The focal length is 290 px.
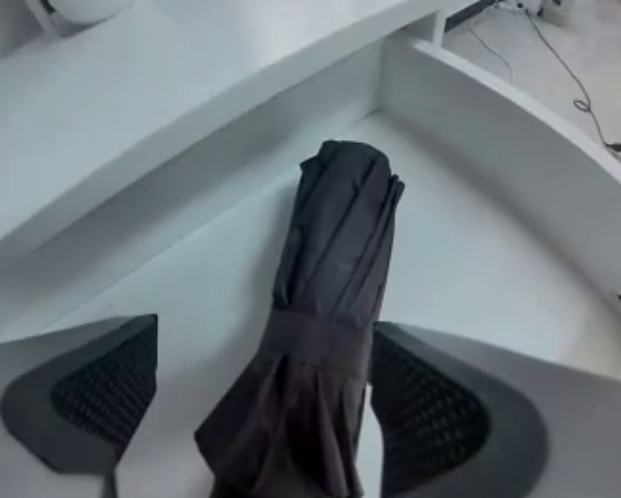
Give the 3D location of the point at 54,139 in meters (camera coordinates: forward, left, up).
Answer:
(0.100, 0.124, 0.048)

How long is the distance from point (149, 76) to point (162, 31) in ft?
0.178

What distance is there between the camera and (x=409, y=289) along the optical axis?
0.184 metres

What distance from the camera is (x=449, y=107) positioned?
183mm

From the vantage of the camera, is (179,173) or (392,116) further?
(392,116)

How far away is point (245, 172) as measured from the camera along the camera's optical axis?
8.21 inches

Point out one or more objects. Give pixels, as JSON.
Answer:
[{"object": "umbrella", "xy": [316, 331]}, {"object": "drawer", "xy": [555, 210]}]

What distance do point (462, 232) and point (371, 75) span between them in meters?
0.142

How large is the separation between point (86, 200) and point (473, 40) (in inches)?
64.65

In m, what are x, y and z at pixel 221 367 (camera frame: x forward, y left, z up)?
(0.179, 0.055, -0.078)

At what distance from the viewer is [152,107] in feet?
0.322

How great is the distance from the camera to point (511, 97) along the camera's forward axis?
14.2 cm

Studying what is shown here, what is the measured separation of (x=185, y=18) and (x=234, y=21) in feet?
0.148

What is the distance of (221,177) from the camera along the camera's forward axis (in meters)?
0.198

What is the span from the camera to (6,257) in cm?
8.6

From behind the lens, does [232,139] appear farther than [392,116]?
No

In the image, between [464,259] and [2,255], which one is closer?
[2,255]

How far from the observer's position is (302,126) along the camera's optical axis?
20.9cm
